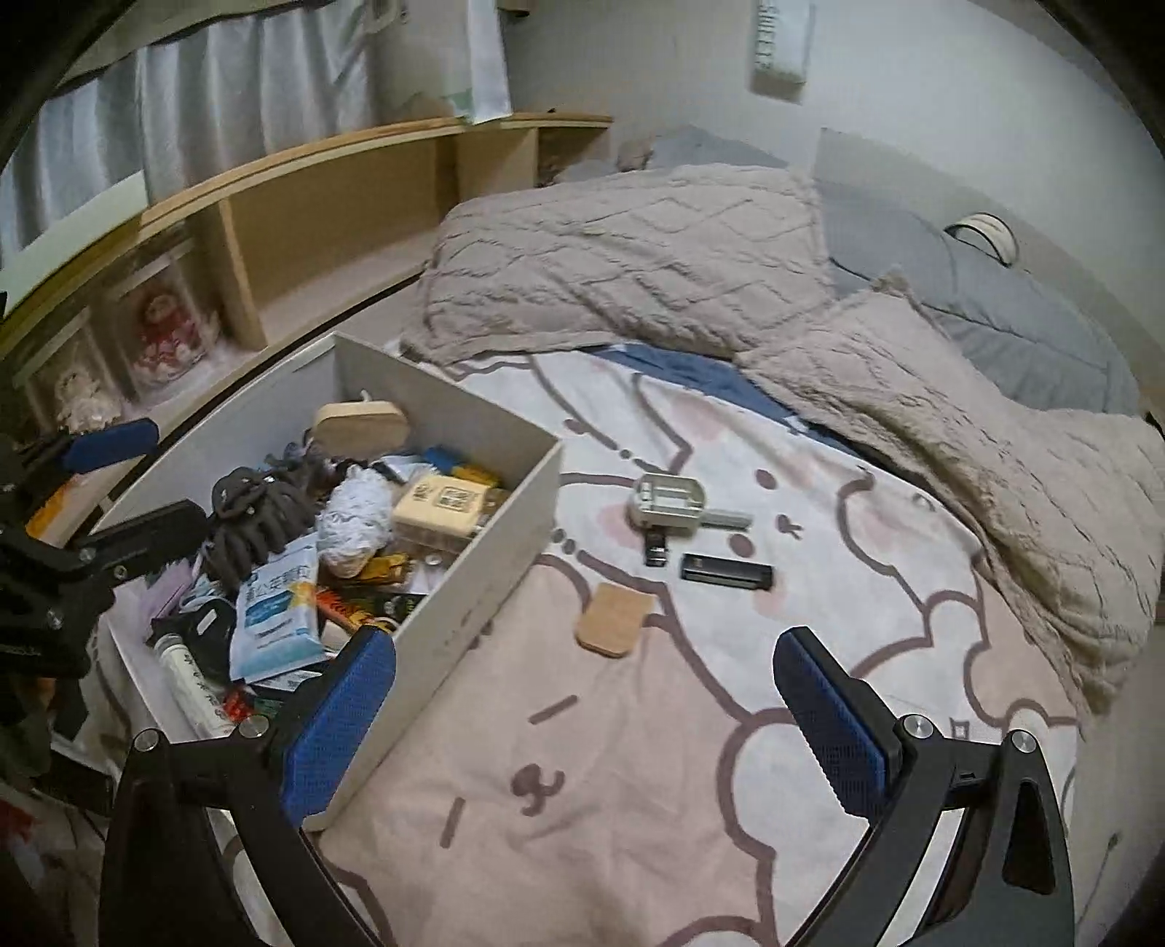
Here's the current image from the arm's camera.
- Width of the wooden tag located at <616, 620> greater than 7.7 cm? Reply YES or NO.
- NO
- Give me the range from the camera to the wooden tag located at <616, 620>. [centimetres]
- Roughly 32.0 cm
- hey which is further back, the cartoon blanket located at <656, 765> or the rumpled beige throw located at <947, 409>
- The rumpled beige throw
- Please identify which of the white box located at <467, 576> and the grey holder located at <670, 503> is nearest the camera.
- The white box
